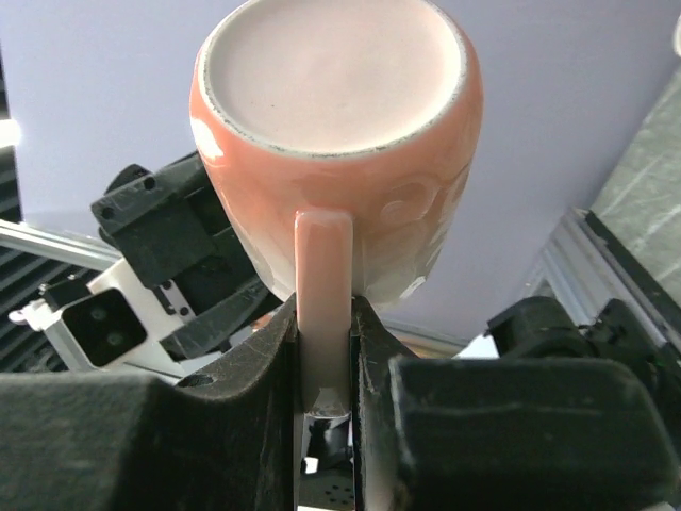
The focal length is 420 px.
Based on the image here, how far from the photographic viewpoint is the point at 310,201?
0.104 metres

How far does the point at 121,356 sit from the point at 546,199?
580mm

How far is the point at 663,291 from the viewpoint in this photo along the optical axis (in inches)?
16.20

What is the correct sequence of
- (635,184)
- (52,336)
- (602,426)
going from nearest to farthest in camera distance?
(602,426) < (52,336) < (635,184)

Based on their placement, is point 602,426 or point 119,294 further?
point 119,294

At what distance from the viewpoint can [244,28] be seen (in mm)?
117

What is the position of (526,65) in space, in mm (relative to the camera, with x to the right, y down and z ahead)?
(225, -237, 525)

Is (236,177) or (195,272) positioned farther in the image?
(195,272)

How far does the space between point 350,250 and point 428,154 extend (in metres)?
0.031

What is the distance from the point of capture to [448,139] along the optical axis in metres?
0.106

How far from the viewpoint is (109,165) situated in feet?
2.177

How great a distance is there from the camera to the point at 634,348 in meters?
0.408

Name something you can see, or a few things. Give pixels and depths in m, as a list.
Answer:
- handle (324,309): 0.110 m

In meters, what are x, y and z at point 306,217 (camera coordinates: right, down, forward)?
(-0.010, -0.009, 0.103)

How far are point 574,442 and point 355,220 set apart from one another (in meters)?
0.083

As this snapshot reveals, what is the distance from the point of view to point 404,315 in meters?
0.762

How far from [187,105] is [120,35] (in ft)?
0.390

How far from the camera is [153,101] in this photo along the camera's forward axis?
60.2 cm
